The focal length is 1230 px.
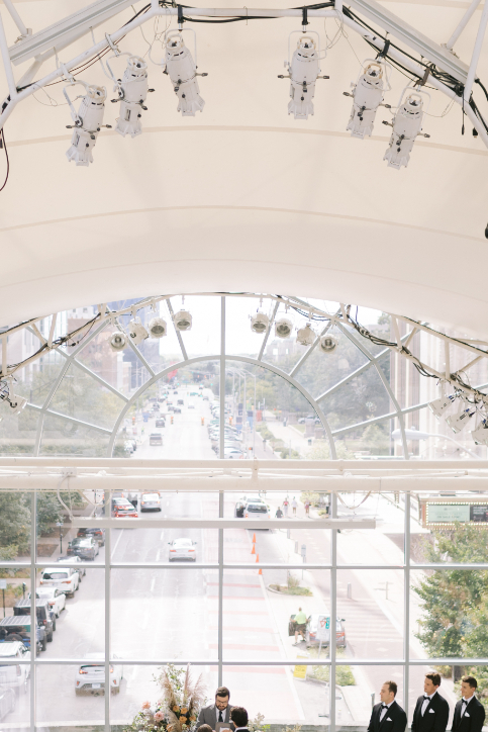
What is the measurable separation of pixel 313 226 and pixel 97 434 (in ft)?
21.8

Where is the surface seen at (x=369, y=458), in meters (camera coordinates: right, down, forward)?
(1.64, 1.21, 16.11)

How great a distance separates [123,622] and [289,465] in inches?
134

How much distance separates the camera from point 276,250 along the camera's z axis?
38.0ft

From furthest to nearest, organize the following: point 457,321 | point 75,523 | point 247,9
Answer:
point 75,523 → point 457,321 → point 247,9

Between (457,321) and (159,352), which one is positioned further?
(159,352)

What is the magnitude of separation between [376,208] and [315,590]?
7384 mm

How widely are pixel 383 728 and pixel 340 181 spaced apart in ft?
18.5

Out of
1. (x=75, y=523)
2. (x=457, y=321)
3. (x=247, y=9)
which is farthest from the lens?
(x=75, y=523)

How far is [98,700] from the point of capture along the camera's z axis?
53.1ft

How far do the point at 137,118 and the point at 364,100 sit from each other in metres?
1.42

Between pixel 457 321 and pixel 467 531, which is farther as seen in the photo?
pixel 467 531

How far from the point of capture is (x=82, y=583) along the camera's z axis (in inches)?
643

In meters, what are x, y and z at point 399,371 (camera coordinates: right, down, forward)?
(2.11, 0.08, 16.73)

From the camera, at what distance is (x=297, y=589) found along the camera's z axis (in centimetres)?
1641

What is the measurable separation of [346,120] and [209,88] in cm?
110

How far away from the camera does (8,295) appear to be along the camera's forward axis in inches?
462

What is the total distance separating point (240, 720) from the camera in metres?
11.3

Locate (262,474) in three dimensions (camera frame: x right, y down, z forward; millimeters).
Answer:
(222, 1328, 15013)

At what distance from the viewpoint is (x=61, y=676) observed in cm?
1621

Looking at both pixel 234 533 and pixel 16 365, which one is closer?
pixel 16 365

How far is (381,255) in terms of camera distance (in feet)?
36.8

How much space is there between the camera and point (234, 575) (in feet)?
53.8
